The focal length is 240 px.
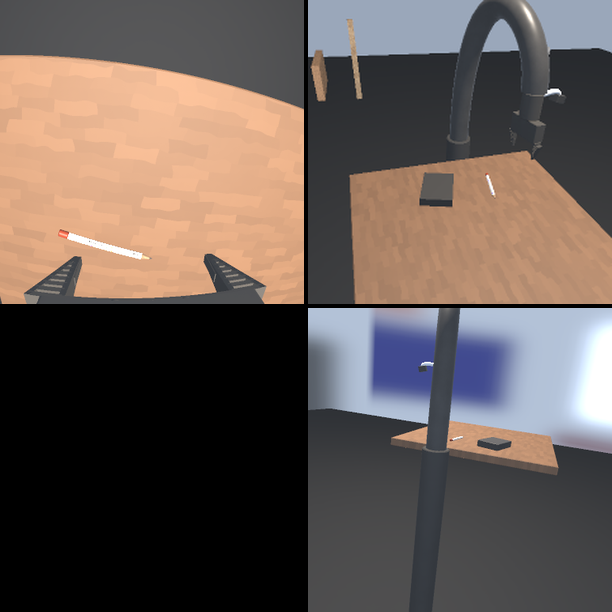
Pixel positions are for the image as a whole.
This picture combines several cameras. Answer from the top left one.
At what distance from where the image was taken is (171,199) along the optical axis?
11.08 inches

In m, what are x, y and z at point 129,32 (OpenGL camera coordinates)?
(-0.083, 0.484, -0.879)

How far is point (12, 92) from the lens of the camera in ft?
0.76

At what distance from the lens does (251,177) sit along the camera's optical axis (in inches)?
11.44

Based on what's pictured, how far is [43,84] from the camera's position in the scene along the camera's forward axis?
234 millimetres

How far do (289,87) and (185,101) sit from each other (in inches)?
40.64

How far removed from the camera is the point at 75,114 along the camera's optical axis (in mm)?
246

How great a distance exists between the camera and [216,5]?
0.90 m

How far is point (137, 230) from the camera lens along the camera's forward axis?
28.4 cm

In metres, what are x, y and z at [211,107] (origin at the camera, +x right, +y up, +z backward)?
(0.068, 0.051, -0.265)

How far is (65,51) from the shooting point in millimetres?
859

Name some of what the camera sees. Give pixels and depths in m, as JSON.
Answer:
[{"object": "pencil", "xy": [102, 245], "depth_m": 0.274}]

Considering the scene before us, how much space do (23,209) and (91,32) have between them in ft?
2.69
